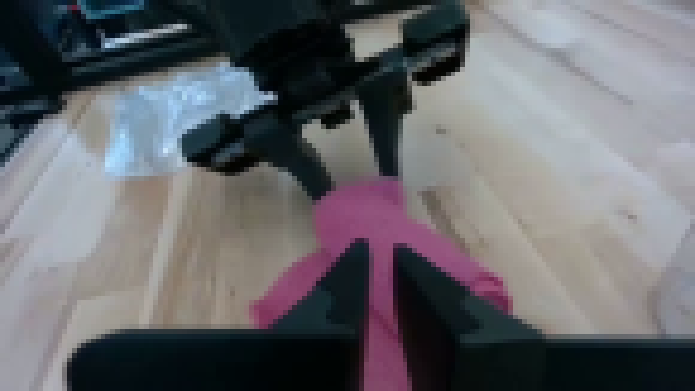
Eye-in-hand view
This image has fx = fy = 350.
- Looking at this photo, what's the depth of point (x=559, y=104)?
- Looks like 27.2 cm.
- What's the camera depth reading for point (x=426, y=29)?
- Somewhere near 18.6 cm.
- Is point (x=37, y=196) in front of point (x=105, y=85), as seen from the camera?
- yes
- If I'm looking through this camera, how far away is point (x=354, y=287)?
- Around 7.4 cm.
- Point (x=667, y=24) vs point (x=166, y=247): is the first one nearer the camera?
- no
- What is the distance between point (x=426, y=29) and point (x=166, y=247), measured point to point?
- Estimated: 20.8 cm.
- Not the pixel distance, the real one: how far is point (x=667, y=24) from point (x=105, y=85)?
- Around 62.1 cm.
